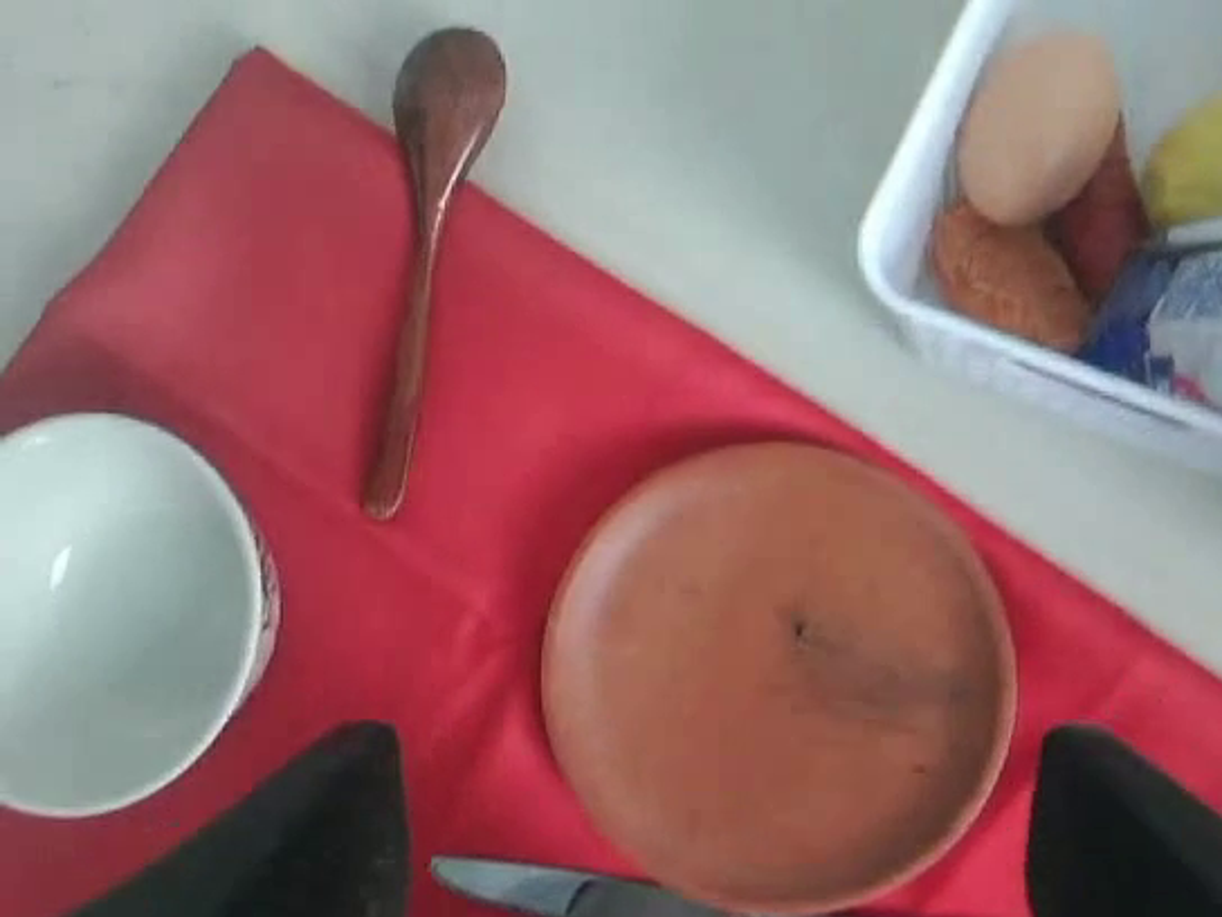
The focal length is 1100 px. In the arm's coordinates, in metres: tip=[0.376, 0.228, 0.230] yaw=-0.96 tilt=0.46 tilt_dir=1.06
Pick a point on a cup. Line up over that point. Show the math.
Cup: pixel (138, 572)
Going straight down, the gripper lands at: (861, 645)
Offset right in the image ~ -0.259 m
Offset up in the image ~ 0.018 m
Image right, in the arm's axes = (cos(yaw), sin(yaw)) = (cos(-0.96), sin(-0.96)) = (0.574, -0.819)
Image up, in the arm's axes = (-sin(yaw), cos(yaw)) = (0.819, 0.574)
Move = offset right * image right + offset up * image up = -0.259 * (0.574, -0.819) + 0.018 * (0.819, 0.574) = (-0.134, 0.222) m
New position = tip + move = (0.376, 0.228) + (-0.134, 0.222) = (0.242, 0.450) m
Distance to move = sqrt((-0.134)**2 + 0.222**2) = 0.259 m
Lined up before moving (within 0.02 m)? 0.259 >= 0.02, so no
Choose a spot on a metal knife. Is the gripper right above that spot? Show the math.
Metal knife: pixel (600, 900)
Going straight down, the gripper lands at: (861, 645)
Offset right in the image ~ -0.084 m
Offset up in the image ~ -0.085 m
Image right, in the arm's axes = (cos(yaw), sin(yaw)) = (cos(-0.96), sin(-0.96)) = (0.574, -0.819)
Image up, in the arm's axes = (-sin(yaw), cos(yaw)) = (0.819, 0.574)
Move = offset right * image right + offset up * image up = -0.084 * (0.574, -0.819) + (-0.085) * (0.819, 0.574) = (-0.118, 0.020) m
New position = tip + move = (0.376, 0.228) + (-0.118, 0.020) = (0.258, 0.248) m
Distance to move = sqrt((-0.118)**2 + 0.020**2) = 0.120 m
Lined up (within 0.02 m)? 0.120 >= 0.02, so no
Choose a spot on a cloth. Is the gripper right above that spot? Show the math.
Cloth: pixel (232, 320)
Going straight down, the gripper lands at: (861, 645)
Offset right in the image ~ -0.233 m
Offset up in the image ~ 0.110 m
Image right, in the arm's axes = (cos(yaw), sin(yaw)) = (cos(-0.96), sin(-0.96)) = (0.574, -0.819)
Image up, in the arm's axes = (-sin(yaw), cos(yaw)) = (0.819, 0.574)
Move = offset right * image right + offset up * image up = -0.233 * (0.574, -0.819) + 0.110 * (0.819, 0.574) = (-0.044, 0.254) m
New position = tip + move = (0.376, 0.228) + (-0.044, 0.254) = (0.332, 0.482) m
Distance to move = sqrt((-0.044)**2 + 0.254**2) = 0.258 m
Lined up (within 0.02 m)? 0.258 >= 0.02, so no
